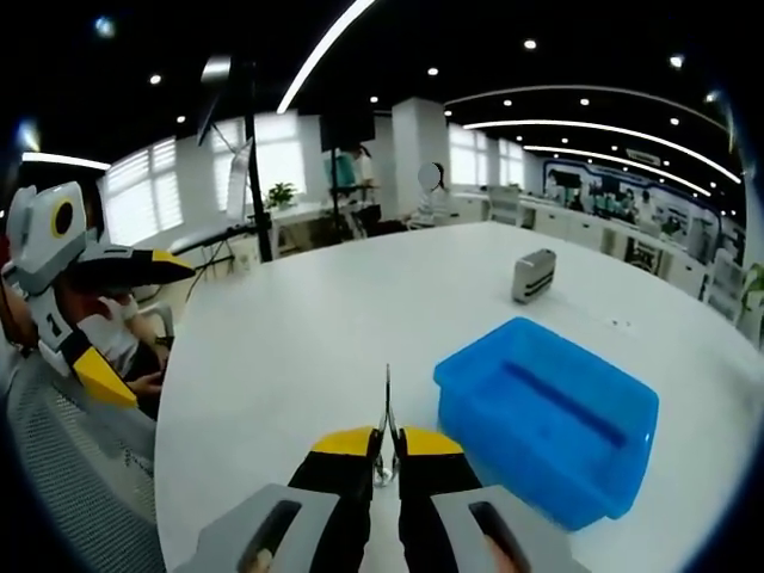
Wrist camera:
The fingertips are 5.9 centimetres off the table.
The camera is 17.3 centimetres above the table.
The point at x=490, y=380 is 0.0 centimetres above the table.
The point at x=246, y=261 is 3.7 centimetres above the table.
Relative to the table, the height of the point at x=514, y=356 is 1.7 centimetres.
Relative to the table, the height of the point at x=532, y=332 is 4.6 centimetres.
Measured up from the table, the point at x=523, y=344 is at 3.2 centimetres.
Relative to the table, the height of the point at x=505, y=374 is 0.0 centimetres.
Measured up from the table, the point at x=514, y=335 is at 4.0 centimetres.
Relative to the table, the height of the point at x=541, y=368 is 1.8 centimetres.
